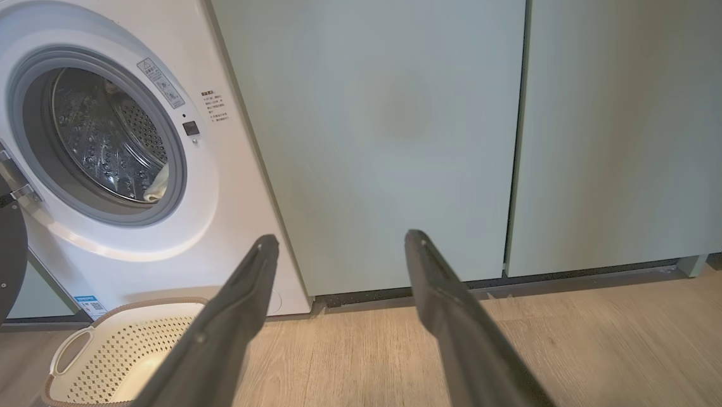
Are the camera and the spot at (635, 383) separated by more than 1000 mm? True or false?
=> False.
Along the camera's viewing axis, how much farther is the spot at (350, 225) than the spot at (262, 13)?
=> 178 mm.
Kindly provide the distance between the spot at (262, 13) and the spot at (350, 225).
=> 361 mm.
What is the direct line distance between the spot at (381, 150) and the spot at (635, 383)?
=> 573 mm.
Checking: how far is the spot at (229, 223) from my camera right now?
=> 575 mm.
